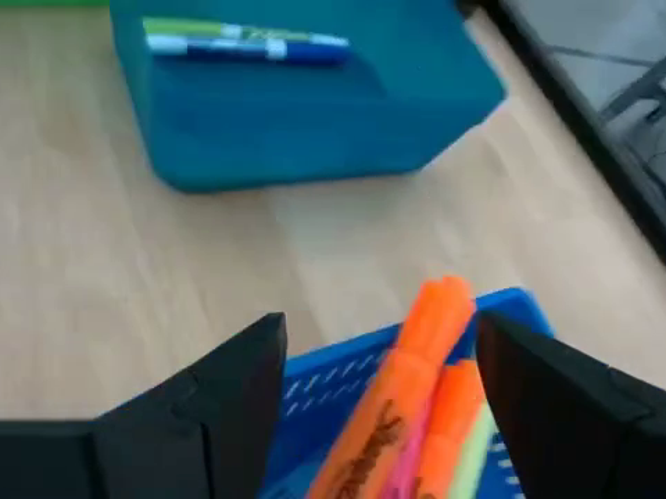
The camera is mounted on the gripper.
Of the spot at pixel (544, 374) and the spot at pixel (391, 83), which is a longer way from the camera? The spot at pixel (391, 83).
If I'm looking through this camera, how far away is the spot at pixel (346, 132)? About 20.5 cm.
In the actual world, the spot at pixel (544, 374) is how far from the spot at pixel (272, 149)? About 14.9 cm.
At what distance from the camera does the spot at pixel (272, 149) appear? About 19.6 cm.
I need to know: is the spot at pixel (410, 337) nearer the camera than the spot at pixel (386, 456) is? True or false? False.
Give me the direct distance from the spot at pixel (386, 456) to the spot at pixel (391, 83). About 23.9 cm.
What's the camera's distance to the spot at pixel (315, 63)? About 28.4 cm.
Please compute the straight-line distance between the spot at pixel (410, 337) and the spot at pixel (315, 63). About 20.2 cm.
